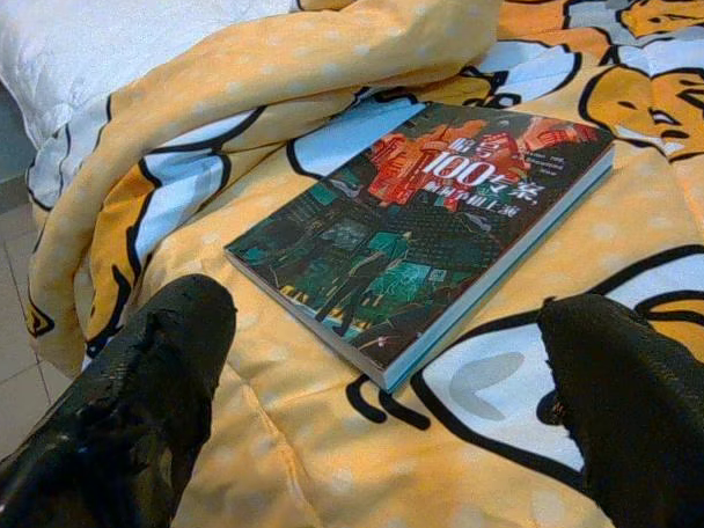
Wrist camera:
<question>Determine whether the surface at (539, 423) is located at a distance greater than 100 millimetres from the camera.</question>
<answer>Yes</answer>
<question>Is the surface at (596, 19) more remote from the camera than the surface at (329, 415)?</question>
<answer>Yes</answer>
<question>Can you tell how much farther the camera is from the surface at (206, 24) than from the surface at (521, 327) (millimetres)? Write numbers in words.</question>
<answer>Four hundred fifty-six millimetres</answer>
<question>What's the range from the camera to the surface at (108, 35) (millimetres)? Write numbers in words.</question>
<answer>Seven hundred nine millimetres</answer>
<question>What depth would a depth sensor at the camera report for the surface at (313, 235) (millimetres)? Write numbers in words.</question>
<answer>Two hundred eighty-one millimetres</answer>
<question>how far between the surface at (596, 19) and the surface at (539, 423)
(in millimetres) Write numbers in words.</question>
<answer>Four hundred thirty-six millimetres</answer>
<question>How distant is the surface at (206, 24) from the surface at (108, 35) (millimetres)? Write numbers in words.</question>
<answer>One hundred sixty-nine millimetres</answer>
